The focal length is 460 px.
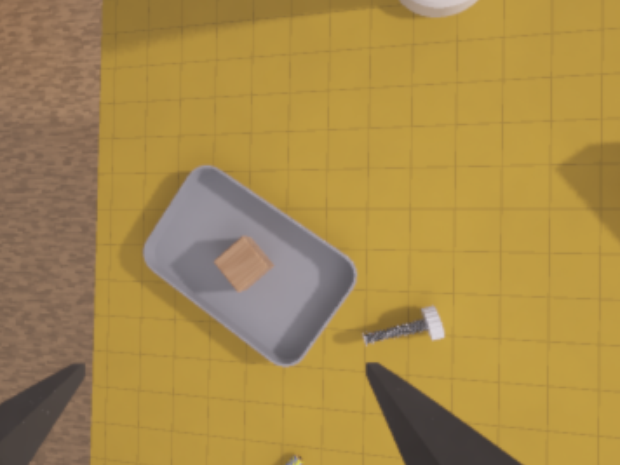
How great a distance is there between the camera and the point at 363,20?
0.460m

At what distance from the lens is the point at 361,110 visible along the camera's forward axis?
45.6 cm

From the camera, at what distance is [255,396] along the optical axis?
0.452 meters

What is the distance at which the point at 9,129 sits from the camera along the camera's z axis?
1.372 metres

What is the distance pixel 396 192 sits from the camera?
0.449m

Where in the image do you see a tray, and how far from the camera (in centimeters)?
(279, 295), 45.2 centimeters

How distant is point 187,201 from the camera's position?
466mm

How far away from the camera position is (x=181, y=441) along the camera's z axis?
0.457 meters

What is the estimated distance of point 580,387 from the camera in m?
0.427

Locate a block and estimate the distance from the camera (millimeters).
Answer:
(242, 263), 419 millimeters

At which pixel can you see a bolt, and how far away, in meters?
(411, 328), 0.422 meters
